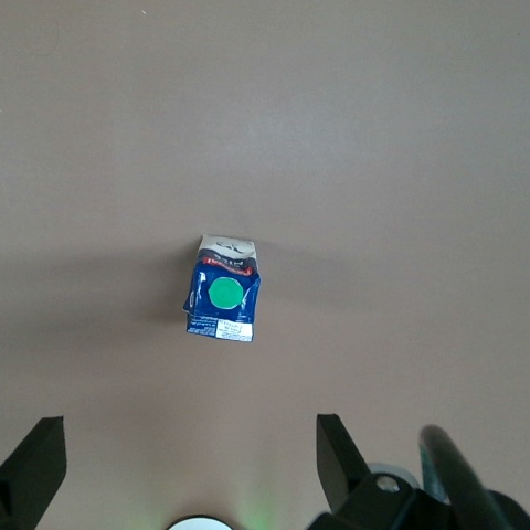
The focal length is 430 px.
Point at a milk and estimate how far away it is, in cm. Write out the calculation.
Location: (222, 289)
Endpoints: (191, 283), (257, 292)
Apparent size = sqrt((257 - 191)^2 + (292 - 283)^2) = 67 px
True size ≈ 7.0 cm
Distance from the camera = focal length * true size / apparent size = 430 * 7.0 / 67 = 44.9 cm
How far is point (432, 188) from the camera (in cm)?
61.8
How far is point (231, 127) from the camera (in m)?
0.600
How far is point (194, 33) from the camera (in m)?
0.576
